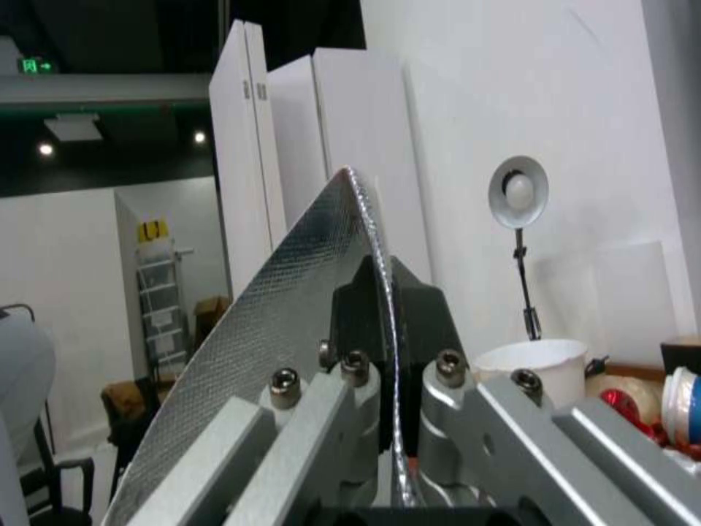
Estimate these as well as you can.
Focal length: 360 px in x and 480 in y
Give me the range from the camera to the spot at pixel [35, 243]. Tell me briefly.
Answer:
Its depth is about 3.00 meters.
is the spot at pixel [67, 261] closer than 8 meters to the camera
Answer:
Yes.
Where along the depth axis is the spot at pixel [101, 308], counting from the camera? Tell me briefly.
Answer:
Somewhere near 3.11 meters.
Which is closer to the camera if you compare the spot at pixel [462, 85] and the spot at pixel [50, 101]? Tell me briefly.
Answer:
the spot at pixel [462, 85]
What is the depth value of the spot at pixel [535, 87]? Tell me briefly.
Answer:
It's roughly 1.02 meters from the lens.
